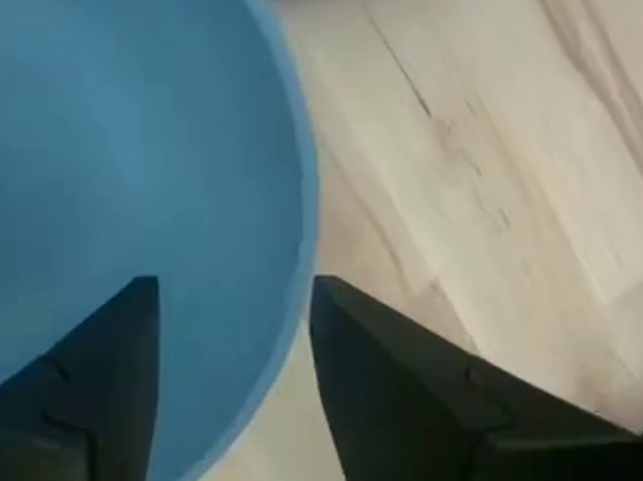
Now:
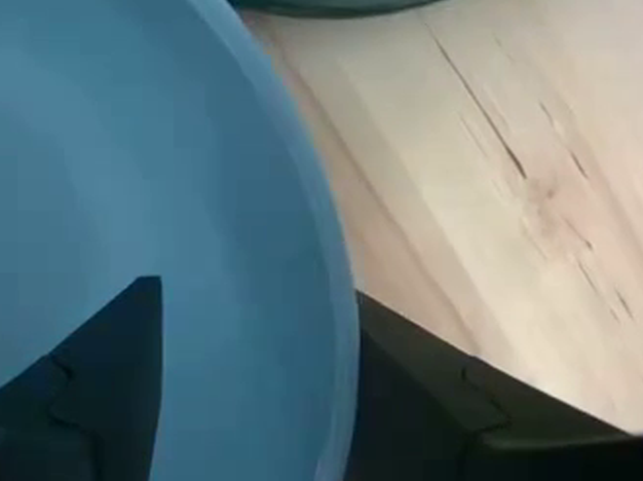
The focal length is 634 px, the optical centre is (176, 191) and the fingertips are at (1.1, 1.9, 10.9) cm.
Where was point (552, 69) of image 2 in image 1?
[450, 35]
